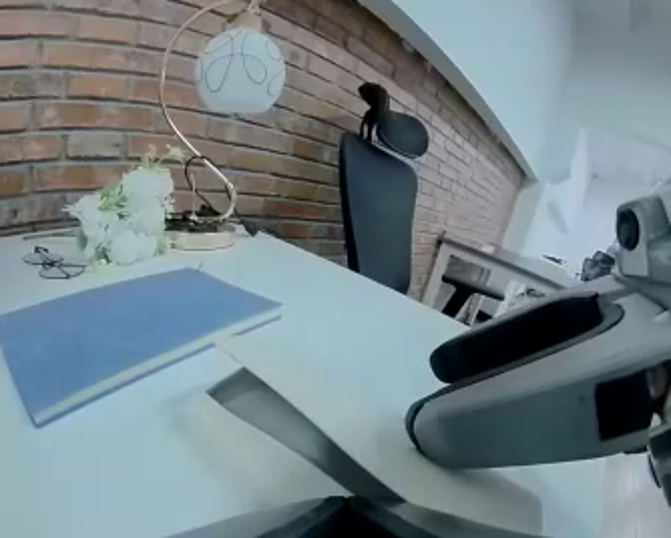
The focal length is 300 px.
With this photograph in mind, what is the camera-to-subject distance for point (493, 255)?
150.7 cm

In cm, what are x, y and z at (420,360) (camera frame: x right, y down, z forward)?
(7.8, 8.1, 26.0)

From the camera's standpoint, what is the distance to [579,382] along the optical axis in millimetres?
63

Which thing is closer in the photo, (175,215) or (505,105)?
(175,215)

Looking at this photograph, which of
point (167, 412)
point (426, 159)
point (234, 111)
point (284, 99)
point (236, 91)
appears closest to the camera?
point (167, 412)

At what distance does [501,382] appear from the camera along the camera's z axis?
82mm

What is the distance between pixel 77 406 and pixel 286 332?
0.554 feet

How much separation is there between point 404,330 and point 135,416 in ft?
0.859

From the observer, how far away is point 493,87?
1.301 metres

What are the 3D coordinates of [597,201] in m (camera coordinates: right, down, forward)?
(4.587, -1.475, 4.561)

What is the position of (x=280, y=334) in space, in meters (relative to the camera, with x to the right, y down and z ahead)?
(-0.048, 0.055, 0.257)

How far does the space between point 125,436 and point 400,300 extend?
355mm

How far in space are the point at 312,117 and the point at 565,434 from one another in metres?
0.959

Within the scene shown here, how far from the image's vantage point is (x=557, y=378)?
68 millimetres

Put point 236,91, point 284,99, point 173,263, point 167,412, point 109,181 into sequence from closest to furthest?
point 167,412
point 173,263
point 236,91
point 109,181
point 284,99

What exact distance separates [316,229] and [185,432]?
91.7 centimetres

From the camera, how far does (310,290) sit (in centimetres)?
38.1

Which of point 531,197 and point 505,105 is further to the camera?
point 531,197

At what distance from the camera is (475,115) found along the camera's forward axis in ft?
5.011

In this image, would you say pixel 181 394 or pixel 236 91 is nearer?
pixel 181 394

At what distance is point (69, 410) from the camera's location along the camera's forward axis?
0.408ft

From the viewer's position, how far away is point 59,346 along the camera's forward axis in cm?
16.5

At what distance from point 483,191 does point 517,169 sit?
2.246 feet
